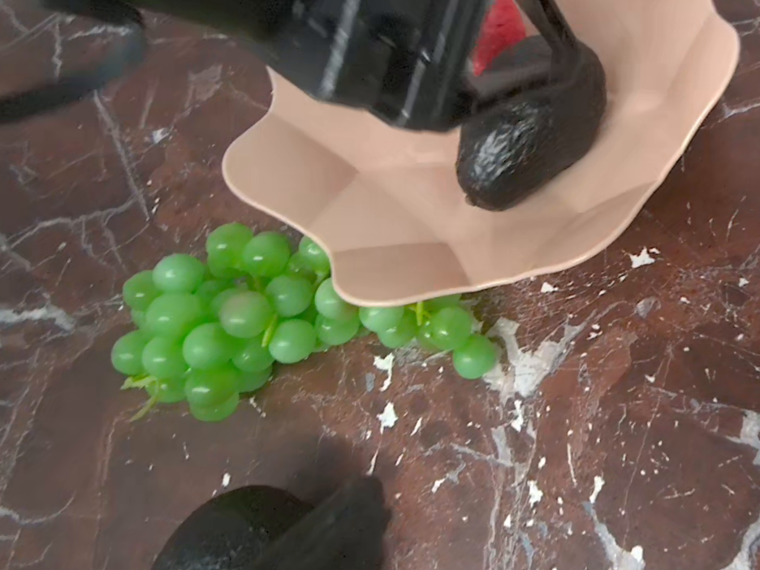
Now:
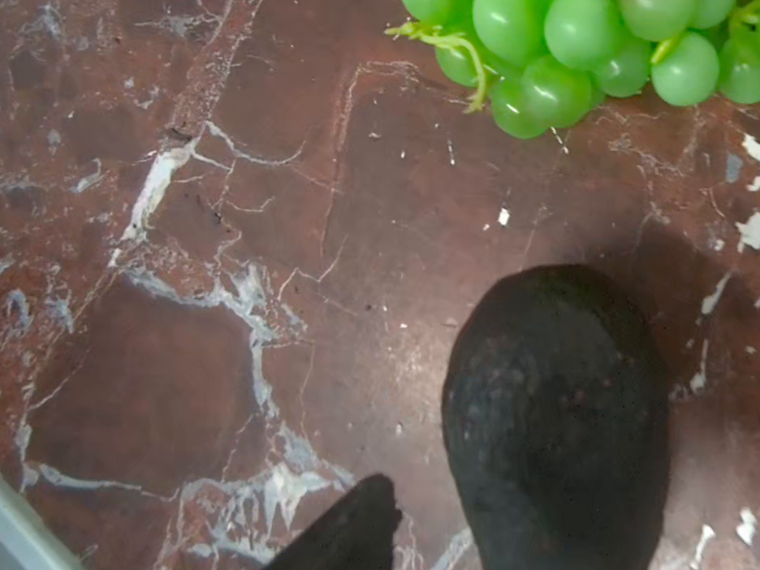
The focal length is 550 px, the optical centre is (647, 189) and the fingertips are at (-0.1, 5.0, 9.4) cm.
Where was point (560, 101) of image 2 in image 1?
[211, 390]
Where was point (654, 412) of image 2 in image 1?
[286, 558]
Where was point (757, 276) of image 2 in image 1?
[395, 444]
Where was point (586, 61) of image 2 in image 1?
[216, 362]
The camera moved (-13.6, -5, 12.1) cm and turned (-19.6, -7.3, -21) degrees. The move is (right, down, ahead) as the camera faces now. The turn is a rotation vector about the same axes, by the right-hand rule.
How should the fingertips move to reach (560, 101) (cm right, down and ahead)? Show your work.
Same point in image 1: (211, 390)
Lens distortion: small
Without the rotation = (211, 390) rotated by (19.6, 7.3, 21) degrees = (314, 51)
Parallax in x = 314 − 560 = -246 px
Pixels from centre = 314 − 647 = -333 px
Depth = (focal length × move right − pixels from centre × move ahead) ÷ parallax = (550 × (-13.6) − (-333) × 12.1) ÷ (-246) = (-7480 − (-4029.3)) ÷ (-246) = -3450.7 ÷ (-246) = 14.0 cm
Right of the camera = (x − centre x) × depth ÷ focal length = (560 − 647) × 14.0 ÷ 550 = -2.2 cm
Down from the camera = (y − centre y) × depth ÷ focal length = (101 − 189) × 14.0 ÷ 550 = -2.2 cm
Offset = (right, down, depth) − fingertips = (-2.2, -2.2, 14.0) − (-0.1, 5.0, 9.4) = (-2.1, -7.2, 4.6) cm
Would closing now pinch that exact spot? no
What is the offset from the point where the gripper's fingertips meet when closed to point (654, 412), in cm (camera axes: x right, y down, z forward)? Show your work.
Same point in image 1: (286, 558)
Lens distortion: small
Without the rotation = (286, 558) rotated by (19.6, 7.3, 21) degrees = (353, 207)
Parallax in x = 353 − 654 = -301 px
Pixels from centre = 353 − 647 = -294 px
Depth = (focal length × move right − pixels from centre × move ahead) ÷ parallax = (550 × (-13.6) − (-294) × 12.1) ÷ (-301) = (-7480 − (-3557.4)) ÷ (-301) = -3922.6 ÷ (-301) = 13.0 cm
Right of the camera ≈ 0.2 cm
Down from the camera ≈ 4.9 cm
Offset = (right, down, depth) − fingertips = (0.2, 4.9, 13.0) − (-0.1, 5.0, 9.4) = (0.3, -0.1, 3.6) cm
Would closing now pinch that exact spot? no
